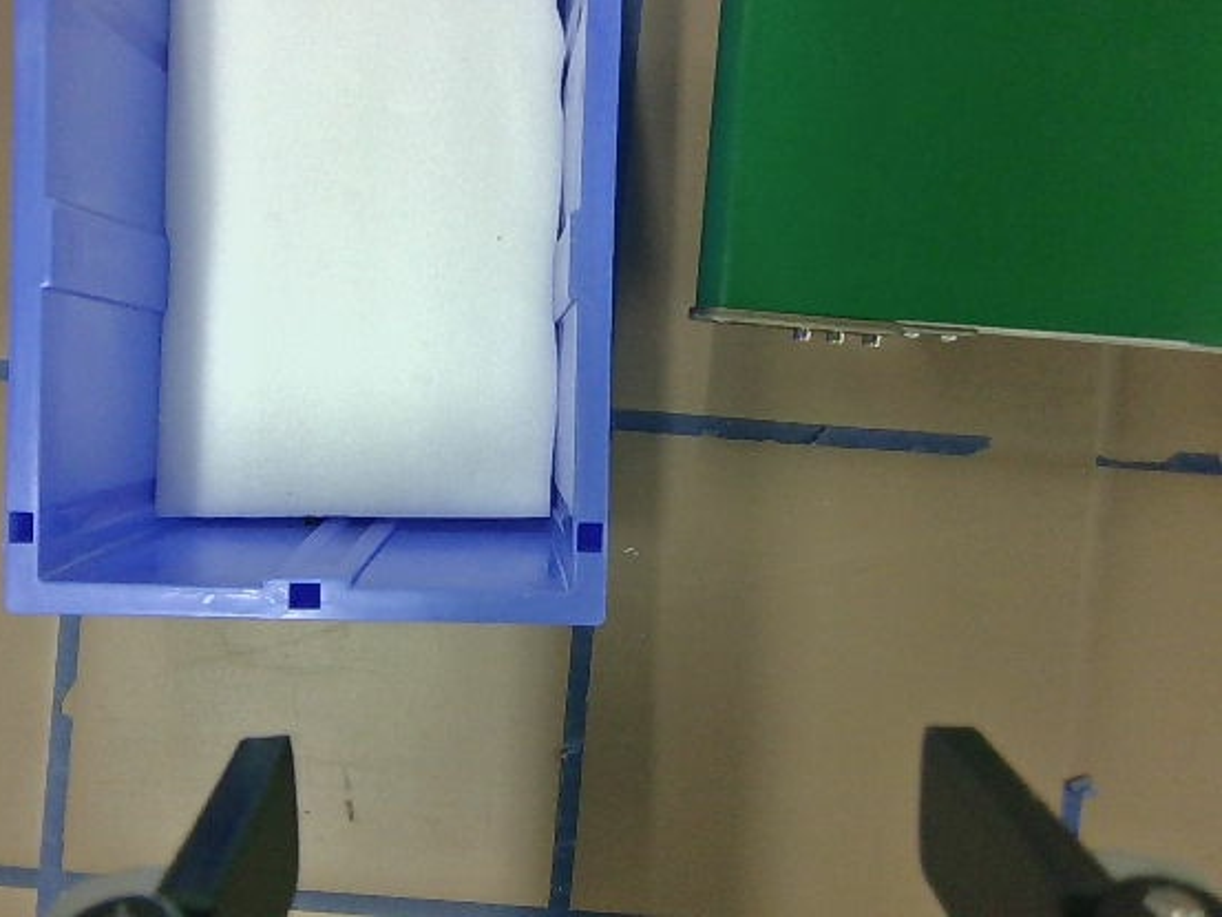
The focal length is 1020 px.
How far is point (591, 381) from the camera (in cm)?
34.4
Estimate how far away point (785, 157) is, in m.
0.408
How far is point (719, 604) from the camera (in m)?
0.482
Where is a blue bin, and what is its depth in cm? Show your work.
Position in the image: (89, 551)
Endpoints: (14, 229), (610, 241)
Span in pixels = √((610 - 14)² + (241 - 229)²) = 596 px
Actual span ≈ 20.1 cm
Distance = focal length × actual span / span in pixels = 1020 × 20.1 / 596 = 34.4 cm
